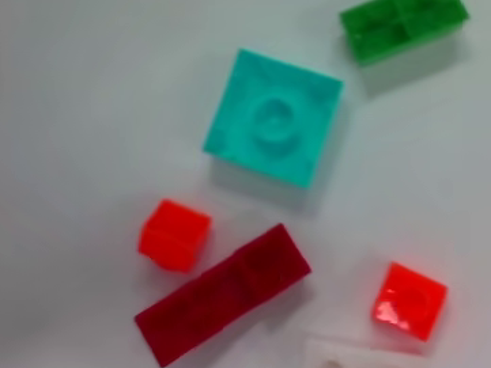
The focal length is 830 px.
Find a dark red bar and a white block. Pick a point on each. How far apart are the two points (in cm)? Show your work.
Dark red bar: at (269, 265), depth: about 22.6 cm
White block: at (335, 364), depth: about 22.7 cm
Offset in the image plane: about 3.2 cm
Depth offset = 22.7 - 22.6 = 0.1 cm
Total distance = sqrt(offset in the image plane^2 + depth offset^2) = sqrt(3.2^2 + 0.1^2) = 3.2 cm
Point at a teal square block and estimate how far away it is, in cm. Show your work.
Location: (272, 122)
Edge pixels: (255, 170), (291, 66)
Apparent span = sqrt((291 - 255)^2 + (170 - 66)^2) = 110 px
Real span: about 3.1 cm
Distance from the camera = focal length * real span / apparent span = 830 * 3.1 / 110 = 23.4 cm
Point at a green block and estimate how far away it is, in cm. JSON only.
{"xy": [423, 11], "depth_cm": 23.1}
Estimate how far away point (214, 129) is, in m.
0.23
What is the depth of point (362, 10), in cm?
23.4
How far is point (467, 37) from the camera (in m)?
0.24
